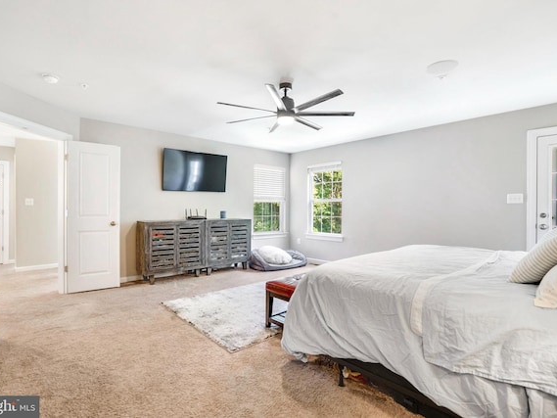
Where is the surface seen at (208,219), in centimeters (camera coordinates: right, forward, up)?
(-123, 521, -19)

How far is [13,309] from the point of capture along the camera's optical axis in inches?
132

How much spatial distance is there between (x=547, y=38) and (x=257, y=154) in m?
4.75

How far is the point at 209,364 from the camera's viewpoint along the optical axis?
220cm

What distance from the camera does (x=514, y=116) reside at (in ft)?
12.0

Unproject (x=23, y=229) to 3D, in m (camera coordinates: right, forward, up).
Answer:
(-4.60, 5.44, -0.37)

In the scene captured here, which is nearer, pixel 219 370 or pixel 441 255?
pixel 219 370

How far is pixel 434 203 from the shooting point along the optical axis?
4.39 meters

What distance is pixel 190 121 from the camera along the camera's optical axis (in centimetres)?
437

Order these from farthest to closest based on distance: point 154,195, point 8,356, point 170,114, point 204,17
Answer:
point 154,195 → point 170,114 → point 8,356 → point 204,17

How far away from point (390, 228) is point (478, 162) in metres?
1.59

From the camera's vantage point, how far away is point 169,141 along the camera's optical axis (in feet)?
16.6

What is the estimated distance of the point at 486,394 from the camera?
1253mm

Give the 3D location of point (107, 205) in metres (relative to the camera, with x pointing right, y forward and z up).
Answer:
(-2.42, 4.25, 0.06)

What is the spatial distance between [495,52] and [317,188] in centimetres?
409

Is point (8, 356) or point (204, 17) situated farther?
point (8, 356)

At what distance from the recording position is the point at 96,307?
3.42m

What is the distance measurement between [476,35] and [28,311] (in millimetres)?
4921

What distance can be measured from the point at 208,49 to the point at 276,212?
4.56 meters

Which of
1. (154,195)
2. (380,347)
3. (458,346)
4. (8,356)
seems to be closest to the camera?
(458,346)

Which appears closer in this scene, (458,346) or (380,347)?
(458,346)

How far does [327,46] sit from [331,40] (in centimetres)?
8

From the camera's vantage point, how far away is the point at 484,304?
1335 millimetres
